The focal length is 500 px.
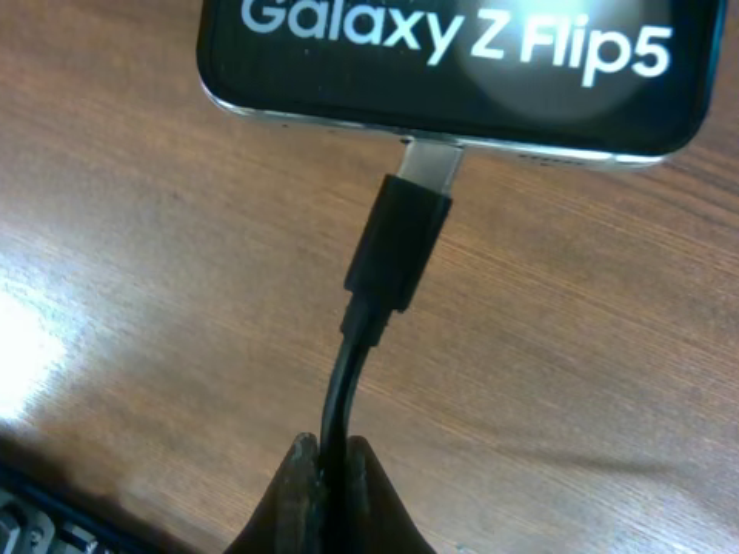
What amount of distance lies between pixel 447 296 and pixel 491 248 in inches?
1.53

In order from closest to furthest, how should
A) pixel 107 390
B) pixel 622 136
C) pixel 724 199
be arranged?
pixel 622 136 < pixel 724 199 < pixel 107 390

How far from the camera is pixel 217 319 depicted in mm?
321

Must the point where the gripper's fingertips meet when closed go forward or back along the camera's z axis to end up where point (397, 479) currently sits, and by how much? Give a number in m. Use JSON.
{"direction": "forward", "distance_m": 0.210}

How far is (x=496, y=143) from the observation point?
2.76 inches

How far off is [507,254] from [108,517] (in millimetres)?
312

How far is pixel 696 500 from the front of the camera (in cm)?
28.6

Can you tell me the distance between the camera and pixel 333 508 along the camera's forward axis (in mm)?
81

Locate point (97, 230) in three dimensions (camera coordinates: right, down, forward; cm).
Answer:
(-18.8, -3.2, 33.3)

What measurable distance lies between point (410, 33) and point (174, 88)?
1.019 ft

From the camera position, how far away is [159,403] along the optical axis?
323mm

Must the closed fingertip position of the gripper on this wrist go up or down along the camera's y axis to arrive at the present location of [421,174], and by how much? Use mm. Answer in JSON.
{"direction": "up", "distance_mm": 50}

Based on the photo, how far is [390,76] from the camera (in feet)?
0.228

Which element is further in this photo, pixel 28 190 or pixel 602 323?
pixel 28 190

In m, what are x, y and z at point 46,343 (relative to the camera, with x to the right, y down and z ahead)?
(-0.226, 0.047, 0.334)

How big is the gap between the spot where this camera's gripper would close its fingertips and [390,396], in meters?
0.216

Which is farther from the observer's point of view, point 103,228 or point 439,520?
point 103,228

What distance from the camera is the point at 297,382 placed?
0.314 meters

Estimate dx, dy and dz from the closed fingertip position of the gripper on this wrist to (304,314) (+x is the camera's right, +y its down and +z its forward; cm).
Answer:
(-3.6, -1.1, 22.0)

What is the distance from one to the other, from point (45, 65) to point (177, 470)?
30.1 centimetres

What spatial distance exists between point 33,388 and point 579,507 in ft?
1.189

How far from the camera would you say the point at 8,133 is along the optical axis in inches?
13.55

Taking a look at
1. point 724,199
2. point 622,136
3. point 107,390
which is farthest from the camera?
point 107,390

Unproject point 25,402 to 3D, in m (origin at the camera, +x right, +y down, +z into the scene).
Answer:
(-0.242, 0.088, 0.335)

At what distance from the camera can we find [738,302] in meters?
0.287

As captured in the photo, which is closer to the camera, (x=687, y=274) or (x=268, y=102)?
(x=268, y=102)

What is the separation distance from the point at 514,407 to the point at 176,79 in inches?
11.97
